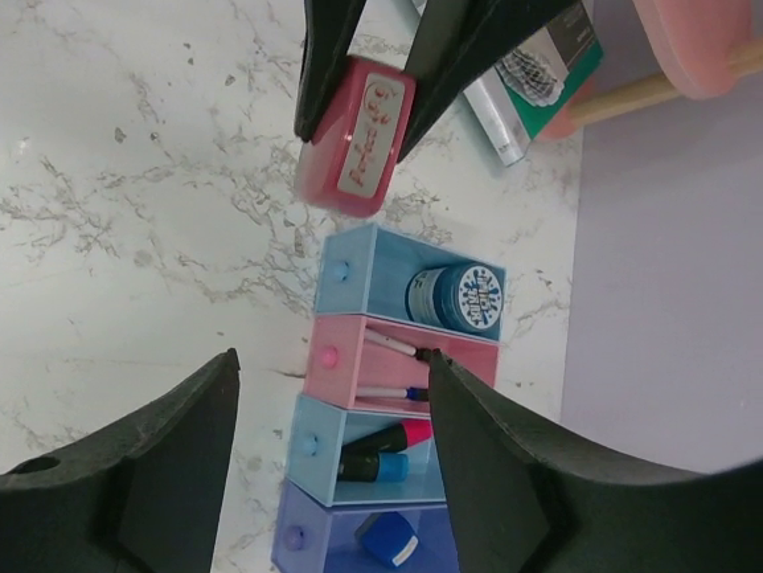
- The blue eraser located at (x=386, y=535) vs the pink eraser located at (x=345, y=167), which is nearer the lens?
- The pink eraser is nearer.
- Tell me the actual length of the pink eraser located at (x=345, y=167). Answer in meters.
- 0.037 meters end to end.
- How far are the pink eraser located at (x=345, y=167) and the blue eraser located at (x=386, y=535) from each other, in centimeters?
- Close to 42.3 centimeters.
